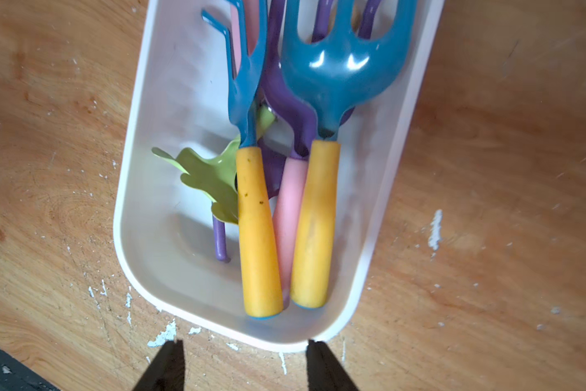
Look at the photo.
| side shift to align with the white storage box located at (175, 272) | left: 62 millimetres |
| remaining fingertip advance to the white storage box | 110 millimetres |
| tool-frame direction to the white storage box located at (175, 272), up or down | down |
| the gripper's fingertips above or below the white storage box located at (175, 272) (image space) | below |
